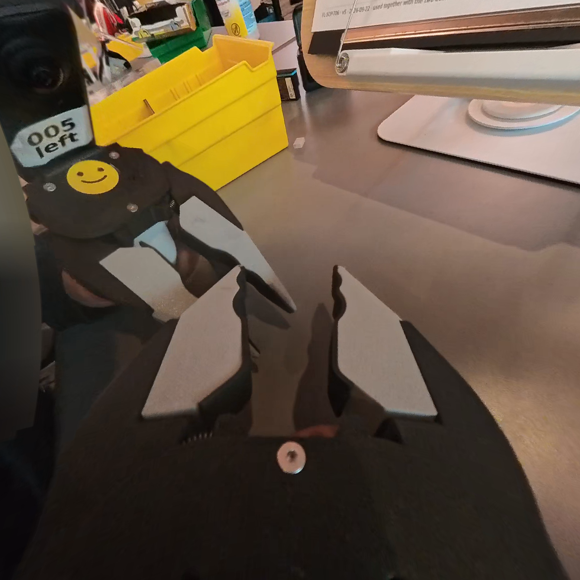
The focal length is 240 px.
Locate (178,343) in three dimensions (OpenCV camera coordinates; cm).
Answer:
(-3.7, 1.8, 8.1)

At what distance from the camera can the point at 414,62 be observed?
156 mm

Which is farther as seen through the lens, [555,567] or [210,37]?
[210,37]

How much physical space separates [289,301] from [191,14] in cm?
110.4

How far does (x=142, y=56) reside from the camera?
3.918 feet

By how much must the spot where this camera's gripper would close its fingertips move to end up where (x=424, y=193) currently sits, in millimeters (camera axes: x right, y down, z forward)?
(122, -73, 66)

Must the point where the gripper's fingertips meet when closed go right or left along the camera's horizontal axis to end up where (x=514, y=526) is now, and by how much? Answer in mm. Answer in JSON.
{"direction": "right", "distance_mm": 41}

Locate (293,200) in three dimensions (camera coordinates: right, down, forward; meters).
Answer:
(0.004, -0.099, 0.269)

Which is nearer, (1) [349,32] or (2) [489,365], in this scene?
(2) [489,365]

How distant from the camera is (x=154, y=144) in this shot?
0.840 feet

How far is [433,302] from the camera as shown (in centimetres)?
16.5

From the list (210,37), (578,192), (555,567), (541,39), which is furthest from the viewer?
(210,37)

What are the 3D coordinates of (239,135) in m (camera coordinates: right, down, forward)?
(-0.060, -0.185, 0.290)

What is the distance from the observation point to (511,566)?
37 mm

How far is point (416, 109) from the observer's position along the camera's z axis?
0.283m

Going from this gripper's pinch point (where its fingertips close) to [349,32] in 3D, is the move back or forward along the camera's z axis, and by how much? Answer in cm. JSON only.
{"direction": "forward", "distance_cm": 4.2}

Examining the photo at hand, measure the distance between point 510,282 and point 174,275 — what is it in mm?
211

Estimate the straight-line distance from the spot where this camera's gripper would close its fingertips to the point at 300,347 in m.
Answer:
0.061

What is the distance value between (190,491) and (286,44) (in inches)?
32.75

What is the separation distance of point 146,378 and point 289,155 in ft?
1.066

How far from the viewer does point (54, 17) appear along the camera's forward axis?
0.282 ft

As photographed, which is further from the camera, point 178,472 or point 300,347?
point 300,347

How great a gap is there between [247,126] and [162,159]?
10.5 centimetres

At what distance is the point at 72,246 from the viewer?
13.2 cm

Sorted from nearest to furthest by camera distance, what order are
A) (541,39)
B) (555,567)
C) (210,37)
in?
(555,567) → (541,39) → (210,37)

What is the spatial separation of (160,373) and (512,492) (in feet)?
0.285

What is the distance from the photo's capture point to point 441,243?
188 mm
